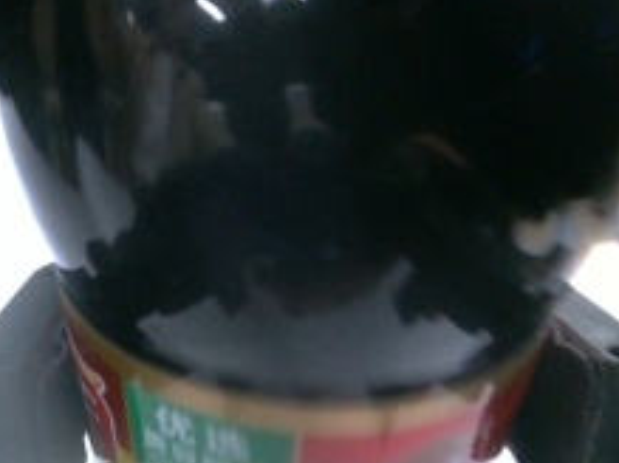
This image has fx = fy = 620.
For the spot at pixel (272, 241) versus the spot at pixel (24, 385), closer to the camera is the spot at pixel (272, 241).
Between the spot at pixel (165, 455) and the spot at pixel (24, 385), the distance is 0.02 meters.
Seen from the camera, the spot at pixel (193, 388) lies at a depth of 0.06 meters.
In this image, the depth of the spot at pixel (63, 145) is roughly 0.05 meters.
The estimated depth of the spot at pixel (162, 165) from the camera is 0.05 meters.
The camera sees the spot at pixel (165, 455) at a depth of 0.06 meters.
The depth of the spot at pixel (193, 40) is 0.04 meters.
